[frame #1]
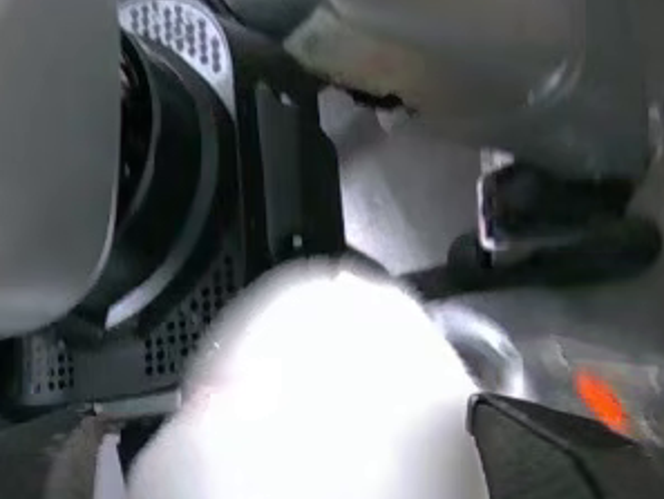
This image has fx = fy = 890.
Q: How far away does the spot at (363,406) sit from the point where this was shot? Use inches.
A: 4 in
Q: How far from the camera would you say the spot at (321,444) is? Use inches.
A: 4 in
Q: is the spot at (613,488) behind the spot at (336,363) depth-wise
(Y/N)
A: N
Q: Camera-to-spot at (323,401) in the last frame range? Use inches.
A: 4 in
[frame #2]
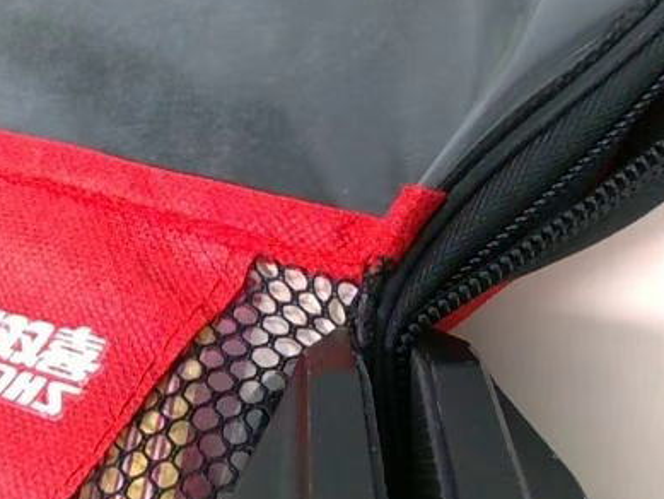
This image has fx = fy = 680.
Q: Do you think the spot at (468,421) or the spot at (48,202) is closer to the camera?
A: The spot at (468,421)
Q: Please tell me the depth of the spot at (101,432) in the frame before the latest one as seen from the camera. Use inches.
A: 4 in
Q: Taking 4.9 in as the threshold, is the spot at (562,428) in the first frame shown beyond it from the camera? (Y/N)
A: N
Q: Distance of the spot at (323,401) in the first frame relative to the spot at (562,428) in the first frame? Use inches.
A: 1 in
